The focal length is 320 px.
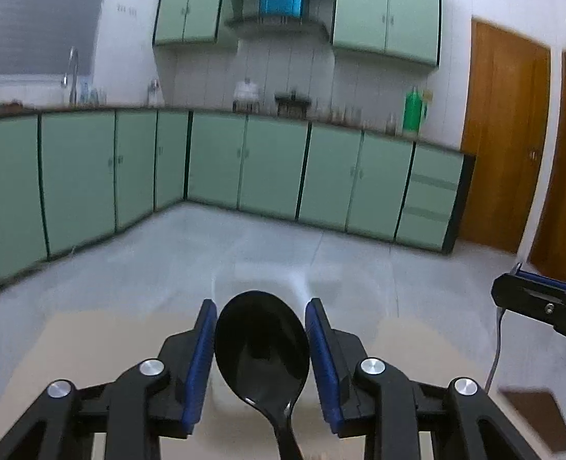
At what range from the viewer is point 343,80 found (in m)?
2.381

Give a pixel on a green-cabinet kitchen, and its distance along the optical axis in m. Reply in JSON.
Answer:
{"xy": [81, 164], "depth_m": 1.328}

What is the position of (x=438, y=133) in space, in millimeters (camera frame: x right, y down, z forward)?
(1314, -791, 2327)

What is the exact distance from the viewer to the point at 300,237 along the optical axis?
2113 mm

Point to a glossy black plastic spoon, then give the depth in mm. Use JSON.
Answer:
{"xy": [261, 344], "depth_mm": 124}

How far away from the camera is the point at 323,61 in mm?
2369

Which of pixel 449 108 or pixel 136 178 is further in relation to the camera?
pixel 449 108

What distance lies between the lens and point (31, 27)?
3.634ft

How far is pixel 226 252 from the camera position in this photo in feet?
5.745

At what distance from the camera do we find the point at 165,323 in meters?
0.373

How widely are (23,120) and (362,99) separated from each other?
2356 mm

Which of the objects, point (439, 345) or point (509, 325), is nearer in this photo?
point (439, 345)

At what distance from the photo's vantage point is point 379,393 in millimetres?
81

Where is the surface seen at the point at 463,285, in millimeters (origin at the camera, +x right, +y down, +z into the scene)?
(1132, 349, 1727)

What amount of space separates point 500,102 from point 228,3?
2455mm

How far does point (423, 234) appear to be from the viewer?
2.117m

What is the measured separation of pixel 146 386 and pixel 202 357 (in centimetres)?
2.9

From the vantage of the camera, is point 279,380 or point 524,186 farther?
point 524,186

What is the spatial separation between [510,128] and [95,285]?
3.175 metres
